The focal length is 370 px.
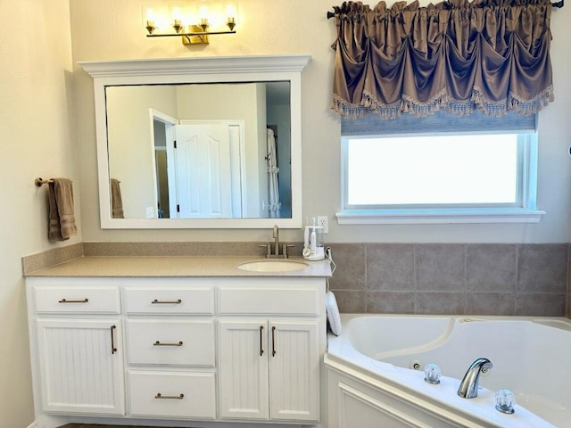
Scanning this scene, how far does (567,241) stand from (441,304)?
0.86m

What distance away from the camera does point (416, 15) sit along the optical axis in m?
2.19

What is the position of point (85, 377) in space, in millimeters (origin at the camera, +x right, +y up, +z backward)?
(-1115, -911, -2049)

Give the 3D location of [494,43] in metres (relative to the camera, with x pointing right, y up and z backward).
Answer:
(1.22, 1.00, -2.15)

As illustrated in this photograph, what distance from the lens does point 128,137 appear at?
2.51 metres

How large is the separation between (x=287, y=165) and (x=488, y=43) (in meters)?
1.38

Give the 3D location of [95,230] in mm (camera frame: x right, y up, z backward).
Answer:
(-1323, -115, -2557)

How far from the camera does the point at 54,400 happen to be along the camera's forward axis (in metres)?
2.07

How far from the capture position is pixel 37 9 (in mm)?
2160

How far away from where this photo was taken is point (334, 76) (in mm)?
2322

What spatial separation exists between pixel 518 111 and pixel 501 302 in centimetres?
118

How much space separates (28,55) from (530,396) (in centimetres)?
342

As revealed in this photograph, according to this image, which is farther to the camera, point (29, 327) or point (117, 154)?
point (117, 154)

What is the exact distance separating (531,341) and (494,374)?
0.29m

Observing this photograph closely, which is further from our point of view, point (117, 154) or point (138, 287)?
point (117, 154)

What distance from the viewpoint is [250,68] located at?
235 cm

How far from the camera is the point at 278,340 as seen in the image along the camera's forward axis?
77.2 inches

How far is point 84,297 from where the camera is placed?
2.01 m

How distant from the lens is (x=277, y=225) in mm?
2426

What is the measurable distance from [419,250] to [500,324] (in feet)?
2.07
